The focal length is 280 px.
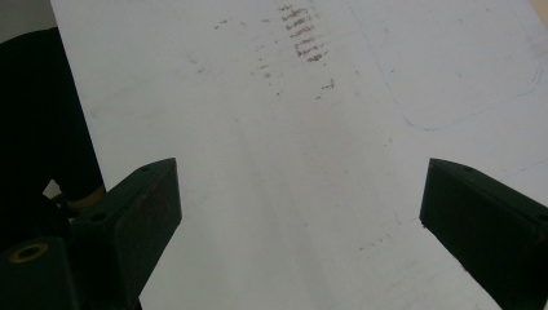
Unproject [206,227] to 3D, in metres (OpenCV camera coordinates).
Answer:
(-0.063, 0.069, 0.265)

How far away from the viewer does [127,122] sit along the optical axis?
0.277 metres

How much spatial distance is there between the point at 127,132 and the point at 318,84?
0.652 feet

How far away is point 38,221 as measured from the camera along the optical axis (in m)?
0.460

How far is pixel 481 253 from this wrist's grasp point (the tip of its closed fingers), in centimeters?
6.3

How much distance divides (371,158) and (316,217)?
0.082 meters

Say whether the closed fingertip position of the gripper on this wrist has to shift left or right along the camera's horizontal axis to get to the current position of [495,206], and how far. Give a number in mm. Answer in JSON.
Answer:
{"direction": "right", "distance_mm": 45}

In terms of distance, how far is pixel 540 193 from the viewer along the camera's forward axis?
28.7cm

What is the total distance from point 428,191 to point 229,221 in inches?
8.02

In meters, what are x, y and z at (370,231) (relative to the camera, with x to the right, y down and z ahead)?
(0.094, 0.075, 0.271)

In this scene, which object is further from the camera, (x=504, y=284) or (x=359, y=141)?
(x=359, y=141)

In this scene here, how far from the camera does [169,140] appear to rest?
0.907ft

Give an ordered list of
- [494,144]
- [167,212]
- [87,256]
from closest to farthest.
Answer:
[87,256]
[167,212]
[494,144]

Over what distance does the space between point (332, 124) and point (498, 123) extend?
180 mm

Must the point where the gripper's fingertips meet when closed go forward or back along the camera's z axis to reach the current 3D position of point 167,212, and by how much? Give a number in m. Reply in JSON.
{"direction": "back", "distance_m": 0.025}

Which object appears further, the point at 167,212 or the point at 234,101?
the point at 234,101

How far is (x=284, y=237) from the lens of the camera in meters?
0.267

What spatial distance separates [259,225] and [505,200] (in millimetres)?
220

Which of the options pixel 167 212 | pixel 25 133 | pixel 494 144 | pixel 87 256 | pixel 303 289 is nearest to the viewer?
pixel 87 256

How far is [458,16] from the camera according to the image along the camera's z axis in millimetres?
317

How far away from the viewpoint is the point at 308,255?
265mm

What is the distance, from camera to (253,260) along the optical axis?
10.31 inches

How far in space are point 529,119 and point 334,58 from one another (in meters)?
0.220

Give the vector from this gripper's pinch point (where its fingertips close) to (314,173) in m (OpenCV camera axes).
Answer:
(0.032, 0.012, 0.166)

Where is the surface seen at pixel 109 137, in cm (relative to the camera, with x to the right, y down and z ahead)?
(-16.1, -1.7, 27.4)

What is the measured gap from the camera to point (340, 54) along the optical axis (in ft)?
0.987

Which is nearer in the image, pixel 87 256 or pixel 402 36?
pixel 87 256
